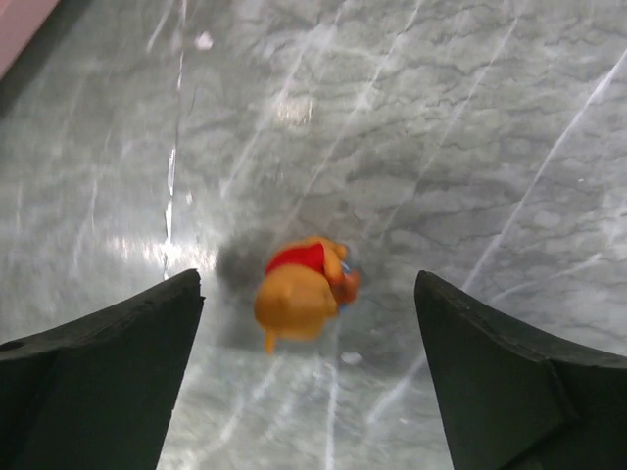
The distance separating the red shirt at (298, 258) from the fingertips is 17 millimetres.
